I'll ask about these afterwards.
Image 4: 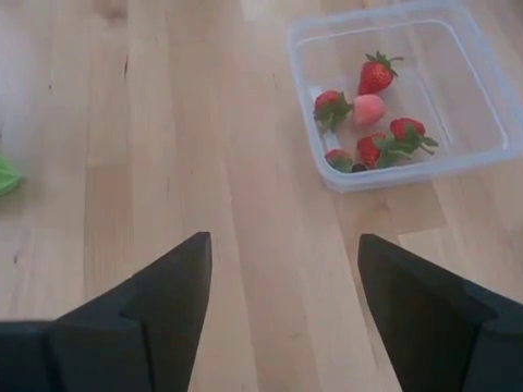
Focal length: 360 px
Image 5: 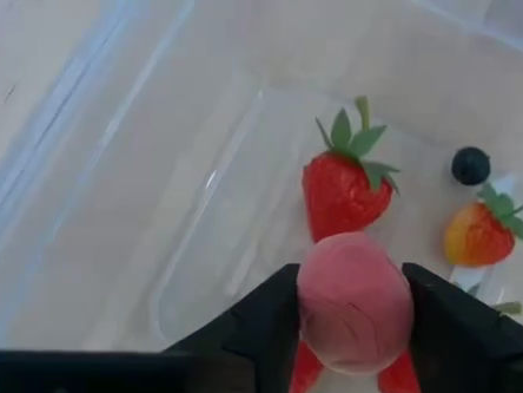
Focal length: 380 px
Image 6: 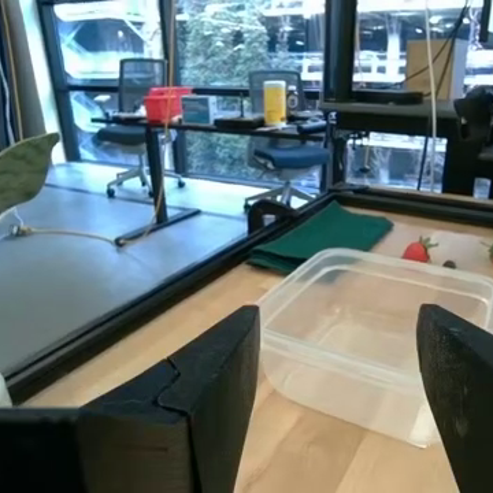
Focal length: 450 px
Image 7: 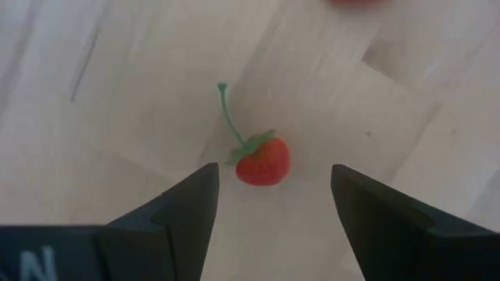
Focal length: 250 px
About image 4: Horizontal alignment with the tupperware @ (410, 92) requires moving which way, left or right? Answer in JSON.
{"estimate": "right"}
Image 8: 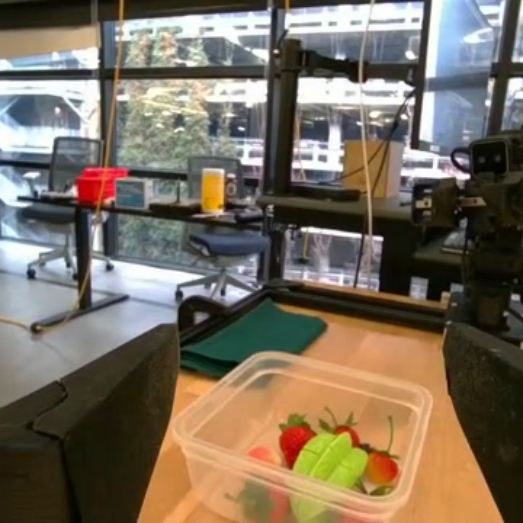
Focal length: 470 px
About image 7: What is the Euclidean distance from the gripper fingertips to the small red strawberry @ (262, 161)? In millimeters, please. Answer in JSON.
{"estimate_mm": 14}
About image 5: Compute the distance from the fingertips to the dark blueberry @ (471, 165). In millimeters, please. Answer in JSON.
{"estimate_mm": 83}
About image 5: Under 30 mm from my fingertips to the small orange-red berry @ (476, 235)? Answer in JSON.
{"estimate": false}
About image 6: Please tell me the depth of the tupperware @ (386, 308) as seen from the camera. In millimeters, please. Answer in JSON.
{"estimate_mm": 440}
